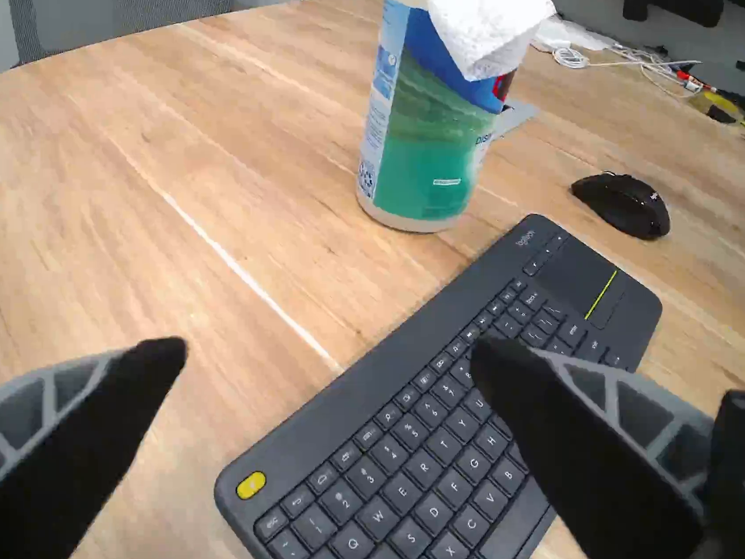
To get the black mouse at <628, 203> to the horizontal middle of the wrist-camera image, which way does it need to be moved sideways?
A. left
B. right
A.
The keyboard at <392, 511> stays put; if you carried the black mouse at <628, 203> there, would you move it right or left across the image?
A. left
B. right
A.
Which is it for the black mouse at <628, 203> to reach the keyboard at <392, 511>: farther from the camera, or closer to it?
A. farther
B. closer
B.
